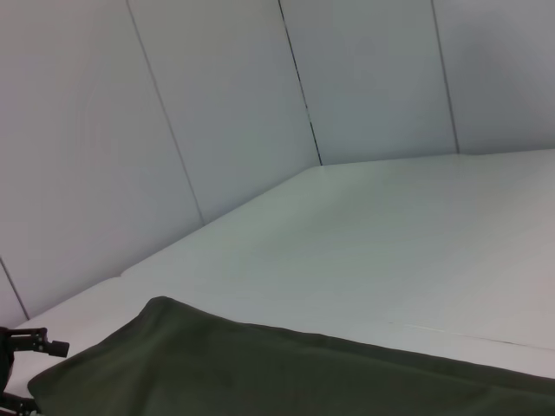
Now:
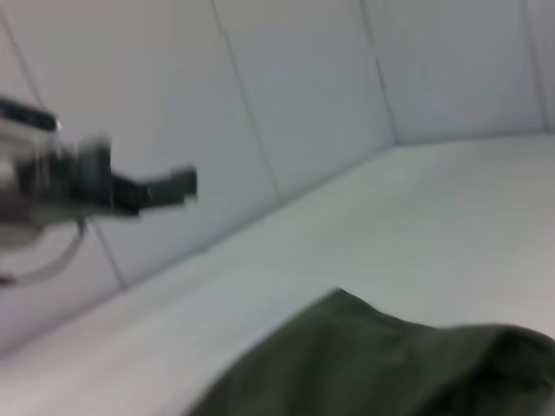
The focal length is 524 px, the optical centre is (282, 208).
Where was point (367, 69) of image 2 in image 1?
[289, 89]
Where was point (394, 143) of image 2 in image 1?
[316, 162]
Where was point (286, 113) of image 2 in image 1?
[207, 131]
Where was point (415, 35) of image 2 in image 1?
[334, 57]
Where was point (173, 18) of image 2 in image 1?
[84, 32]
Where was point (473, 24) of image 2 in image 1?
[387, 49]
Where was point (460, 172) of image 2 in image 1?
[377, 193]
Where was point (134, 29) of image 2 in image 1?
[42, 42]
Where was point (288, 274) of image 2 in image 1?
[204, 299]
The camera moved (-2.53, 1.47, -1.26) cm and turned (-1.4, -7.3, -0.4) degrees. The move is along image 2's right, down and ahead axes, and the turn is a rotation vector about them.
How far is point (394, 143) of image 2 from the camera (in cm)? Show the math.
Match in image 1: (316, 162)
Lens distortion: small
Corrected for the turn = (316, 162) rotated by (1.4, 7.3, 0.4) degrees = (385, 149)
Shift in x = 385 − 394 = -9 px, too small to triangulate
Estimated depth ≈ 139.5 cm
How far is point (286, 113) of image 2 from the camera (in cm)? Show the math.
Match in image 1: (207, 131)
Lens distortion: small
Corrected for the turn = (207, 131) rotated by (1.4, 7.3, 0.4) degrees = (275, 118)
Shift in x = 275 − 286 = -11 px
Pixels from centre = 275 − 282 = -7 px
Depth = (focal length × move right − pixels from centre × move ahead) / shift = (524 × (-2.53) − (-7) × (-1.26)) / (-11) = (-1325.72 − 8.82) / (-11) = -1334.54 / (-11) = 121.3 cm
